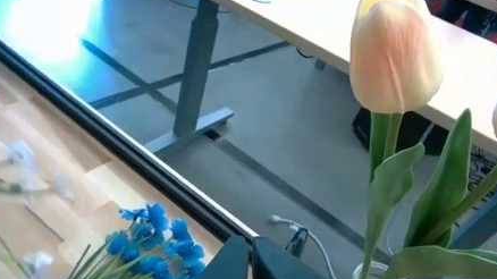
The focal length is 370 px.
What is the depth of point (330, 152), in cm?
208.6
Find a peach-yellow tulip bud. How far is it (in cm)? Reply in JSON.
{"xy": [396, 67], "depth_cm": 12.3}
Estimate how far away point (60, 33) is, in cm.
237.2
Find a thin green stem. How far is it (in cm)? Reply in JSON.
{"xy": [458, 212], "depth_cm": 16.0}
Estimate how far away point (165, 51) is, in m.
2.498
